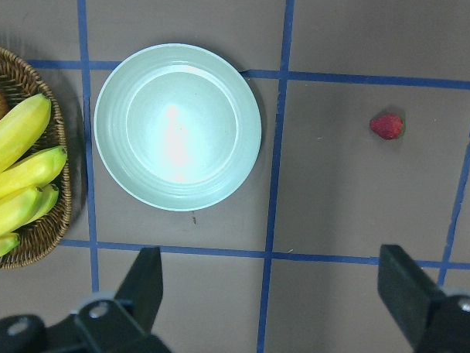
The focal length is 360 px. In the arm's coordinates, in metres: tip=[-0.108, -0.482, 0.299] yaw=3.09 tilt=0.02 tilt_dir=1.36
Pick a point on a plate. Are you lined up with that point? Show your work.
Plate: at (178, 122)
Going straight down, the gripper lands at: (259, 145)
Error right in the picture ≈ -0.098 m
Error up in the picture ≈ 0.026 m
Picture right, in the arm's axes = (cos(yaw), sin(yaw)) = (cos(3.09), sin(3.09)) = (-0.999, 0.052)
Picture up, in the arm's axes = (-sin(yaw), cos(yaw)) = (-0.052, -0.999)
Move = error right * picture right + error up * picture up = -0.098 * (-0.999, 0.052) + 0.026 * (-0.052, -0.999) = (0.097, -0.031) m
Target = tip + move = (-0.108, -0.482) + (0.097, -0.031) = (-0.011, -0.513) m
Distance to move = sqrt(0.097^2 + (-0.031)^2) = 0.102 m
Lined up (within 0.02 m)? 0.102 >= 0.02, so no
